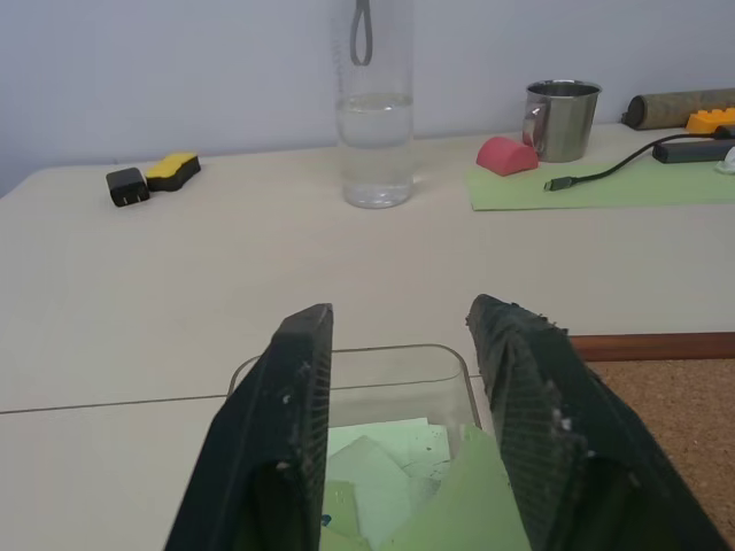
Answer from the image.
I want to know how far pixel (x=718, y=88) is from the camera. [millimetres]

604

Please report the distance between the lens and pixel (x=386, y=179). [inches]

16.7

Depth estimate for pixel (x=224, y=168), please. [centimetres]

56.7

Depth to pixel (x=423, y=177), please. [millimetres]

496

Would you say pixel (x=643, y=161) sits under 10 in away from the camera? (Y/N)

N

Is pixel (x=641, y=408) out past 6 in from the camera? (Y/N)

Y

